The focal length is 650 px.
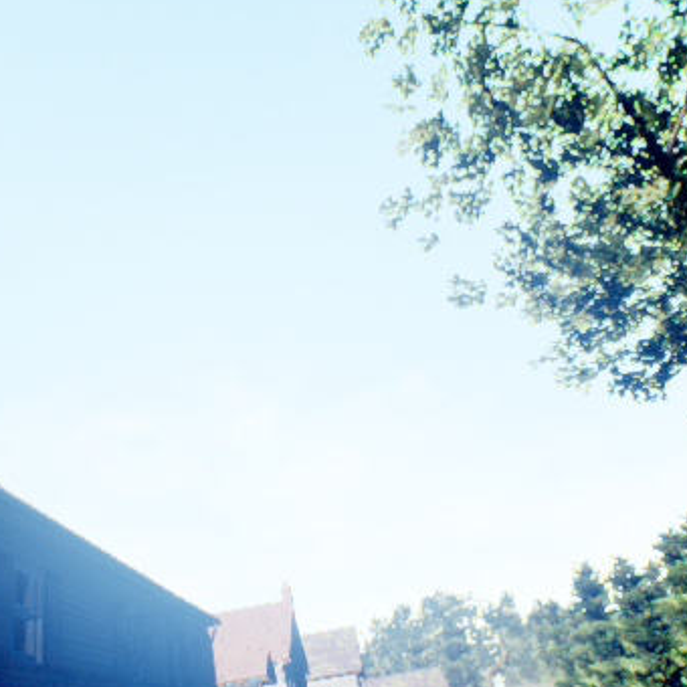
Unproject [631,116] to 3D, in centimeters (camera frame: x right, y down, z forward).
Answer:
(675, -529, 1750)

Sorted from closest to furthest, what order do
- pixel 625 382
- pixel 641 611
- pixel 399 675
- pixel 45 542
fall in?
pixel 45 542, pixel 625 382, pixel 641 611, pixel 399 675

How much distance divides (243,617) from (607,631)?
114ft

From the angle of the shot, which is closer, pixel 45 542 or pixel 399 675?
pixel 45 542

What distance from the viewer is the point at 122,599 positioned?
46.1 feet

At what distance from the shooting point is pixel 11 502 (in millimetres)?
9441

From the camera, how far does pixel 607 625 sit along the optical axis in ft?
194

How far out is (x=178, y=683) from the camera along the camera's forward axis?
16613mm

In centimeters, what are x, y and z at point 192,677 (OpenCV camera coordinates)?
(-470, 1041, 1848)

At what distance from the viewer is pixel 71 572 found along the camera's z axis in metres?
11.8

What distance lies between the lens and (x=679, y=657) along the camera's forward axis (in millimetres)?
44575

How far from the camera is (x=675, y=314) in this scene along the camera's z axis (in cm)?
1547

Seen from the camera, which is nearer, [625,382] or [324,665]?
[625,382]

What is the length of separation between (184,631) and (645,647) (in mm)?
45676

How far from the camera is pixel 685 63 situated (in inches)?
636

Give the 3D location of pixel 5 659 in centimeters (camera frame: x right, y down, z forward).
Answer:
(-519, 484, 879)

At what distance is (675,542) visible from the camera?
4369 cm

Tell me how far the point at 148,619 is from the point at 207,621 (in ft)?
19.5

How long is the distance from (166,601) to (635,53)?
19.1 meters

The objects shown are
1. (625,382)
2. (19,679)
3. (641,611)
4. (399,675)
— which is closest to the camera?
(19,679)

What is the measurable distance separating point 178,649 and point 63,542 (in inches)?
309

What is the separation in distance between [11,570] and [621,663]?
6104 cm
